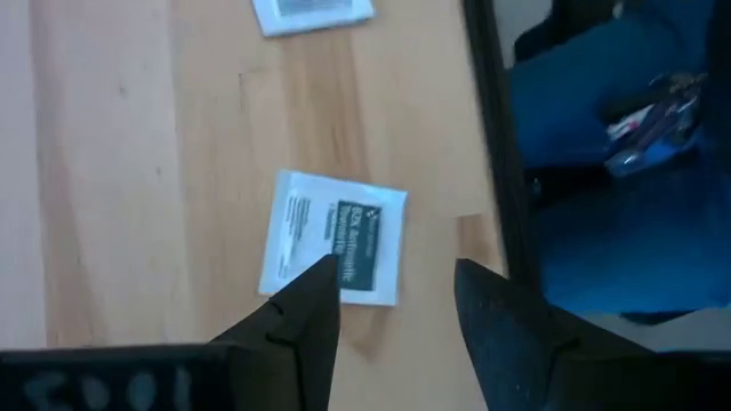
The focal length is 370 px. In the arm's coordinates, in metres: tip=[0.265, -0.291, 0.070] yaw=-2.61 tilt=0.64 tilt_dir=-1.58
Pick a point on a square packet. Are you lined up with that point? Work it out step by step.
Square packet: pixel (334, 235)
Where the gripper would land if it went straight down: (349, 275)
Offset right in the picture ~ -0.007 m
Offset up in the picture ~ 0.017 m
Picture right, in the arm's axes = (cos(yaw), sin(yaw)) = (cos(-2.61), sin(-2.61)) = (-0.862, -0.507)
Picture up, in the arm's axes = (-sin(yaw), cos(yaw)) = (0.507, -0.862)
Move = offset right * picture right + offset up * picture up = -0.007 * (-0.862, -0.507) + 0.017 * (0.507, -0.862) = (0.015, -0.011) m
Goal = tip + move = (0.265, -0.291) + (0.015, -0.011) = (0.280, -0.302) m
Length of the move = sqrt(0.015**2 + (-0.011)**2) = 0.019 m
Lined up (within 0.02 m)? 0.019 < 0.02, so yes
